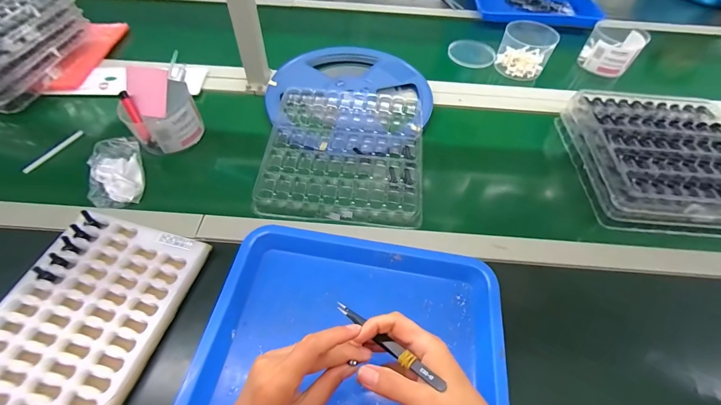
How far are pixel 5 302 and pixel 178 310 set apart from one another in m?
0.184

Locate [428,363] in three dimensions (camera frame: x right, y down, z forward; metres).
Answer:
(0.058, 0.138, 0.285)

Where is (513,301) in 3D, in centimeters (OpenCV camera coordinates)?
(44.3, 28.7, 96.4)

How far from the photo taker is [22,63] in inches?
23.25

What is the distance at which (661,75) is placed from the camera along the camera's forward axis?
1.395 metres

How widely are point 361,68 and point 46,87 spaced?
1.994 feet

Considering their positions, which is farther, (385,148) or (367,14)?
(367,14)

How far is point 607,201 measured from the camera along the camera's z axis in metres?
0.514

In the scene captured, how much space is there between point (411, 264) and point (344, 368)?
0.185 metres

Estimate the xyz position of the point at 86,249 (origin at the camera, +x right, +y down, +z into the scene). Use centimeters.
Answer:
(-36.2, 6.2, 44.0)

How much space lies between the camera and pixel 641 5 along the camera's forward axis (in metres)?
1.167

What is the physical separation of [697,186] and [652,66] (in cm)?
130.1

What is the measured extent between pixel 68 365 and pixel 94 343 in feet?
0.110

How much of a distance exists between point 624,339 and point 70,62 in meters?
1.328

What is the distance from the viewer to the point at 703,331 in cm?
65.3

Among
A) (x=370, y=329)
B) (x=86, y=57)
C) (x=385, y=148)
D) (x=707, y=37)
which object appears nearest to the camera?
(x=370, y=329)

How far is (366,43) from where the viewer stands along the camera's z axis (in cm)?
112.1

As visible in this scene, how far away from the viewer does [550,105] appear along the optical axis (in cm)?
65.5

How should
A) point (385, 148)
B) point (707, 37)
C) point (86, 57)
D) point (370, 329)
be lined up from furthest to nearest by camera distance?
1. point (707, 37)
2. point (86, 57)
3. point (385, 148)
4. point (370, 329)

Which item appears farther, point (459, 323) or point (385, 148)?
point (385, 148)

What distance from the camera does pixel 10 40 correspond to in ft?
1.837

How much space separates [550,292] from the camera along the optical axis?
91.0 cm

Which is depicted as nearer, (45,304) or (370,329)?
(370,329)
